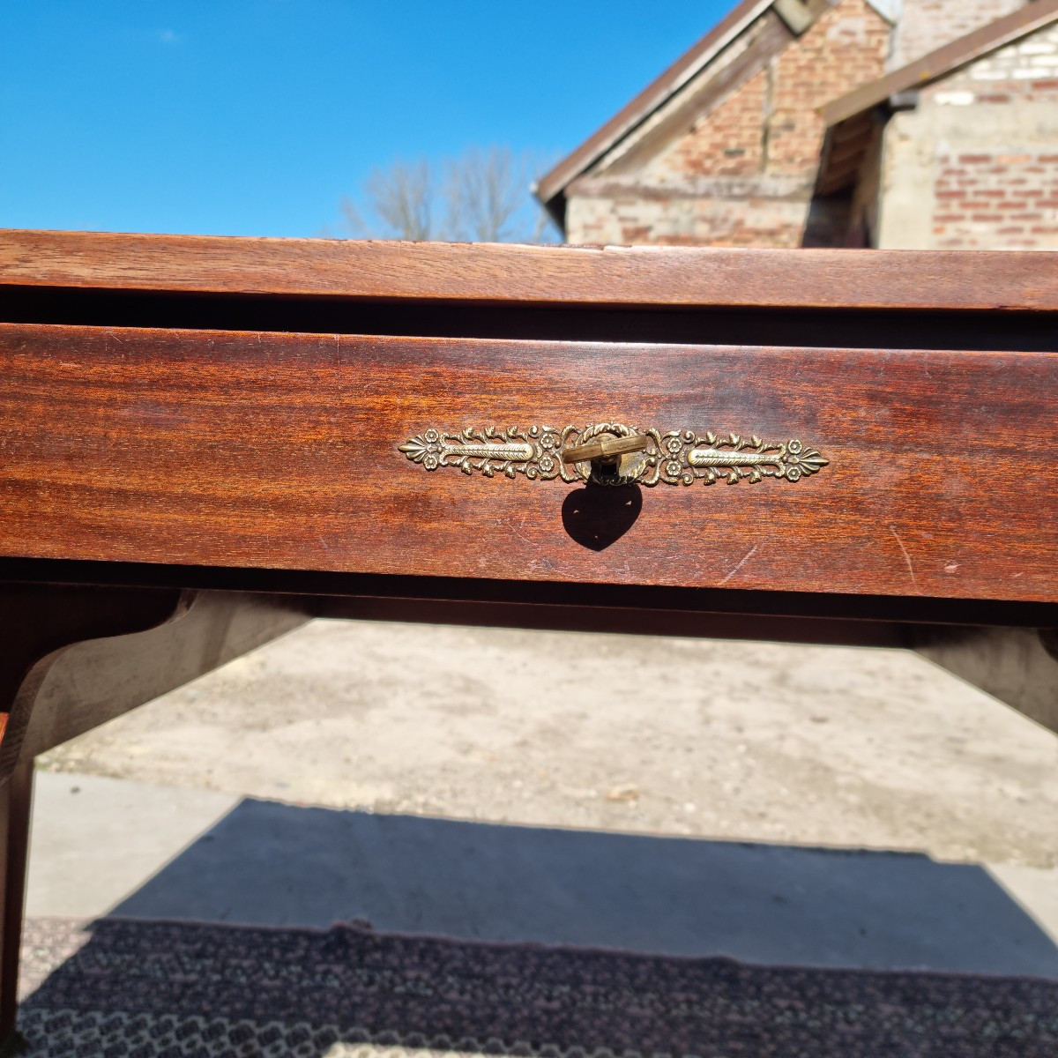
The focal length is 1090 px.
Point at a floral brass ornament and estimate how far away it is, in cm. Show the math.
Pixel: (615, 470)
Edge pixels: (400, 448), (829, 460)
Span in the image = √((829 - 400)² + (460 - 448)²) = 429 px
Actual span ≈ 16.0 cm
Distance = focal length · actual span / span in the image = 1090 · 16.0 / 429 = 40.7 cm
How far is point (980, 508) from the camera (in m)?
0.396
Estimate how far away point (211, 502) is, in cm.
41.7
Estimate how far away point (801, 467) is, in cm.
40.3
